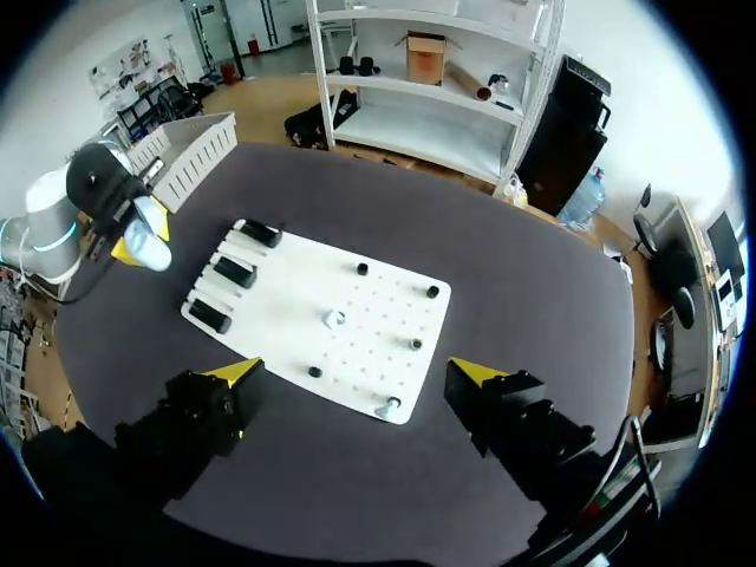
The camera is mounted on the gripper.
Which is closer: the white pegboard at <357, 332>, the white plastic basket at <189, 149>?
The closer one is the white pegboard.

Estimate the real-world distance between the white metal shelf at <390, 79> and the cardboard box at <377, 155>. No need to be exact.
roughly 531 mm

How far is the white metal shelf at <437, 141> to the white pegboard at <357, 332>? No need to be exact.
approx 1537 mm

